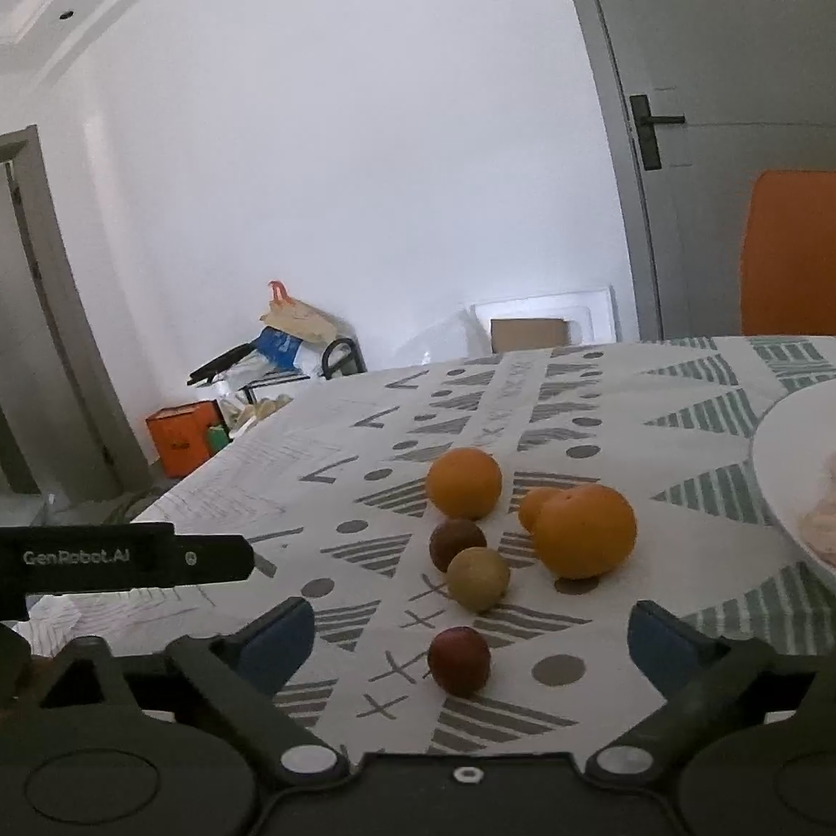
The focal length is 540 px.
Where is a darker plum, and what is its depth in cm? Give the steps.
Location: (457, 545)
Edges: (430, 556), (477, 526)
Apparent size = √((477 − 430)² + (556 − 526)²) = 56 px
Real size ≈ 2.4 cm
Distance = focal length × real size ÷ apparent size = 540 × 2.4 ÷ 56 = 23.1 cm
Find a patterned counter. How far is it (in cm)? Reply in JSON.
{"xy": [597, 390], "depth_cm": 37.1}
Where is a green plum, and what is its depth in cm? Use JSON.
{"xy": [478, 579], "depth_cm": 20.7}
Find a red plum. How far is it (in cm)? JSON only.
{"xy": [458, 660], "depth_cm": 17.1}
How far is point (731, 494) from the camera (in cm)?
23.3
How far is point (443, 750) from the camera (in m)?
0.16
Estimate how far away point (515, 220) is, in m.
1.50
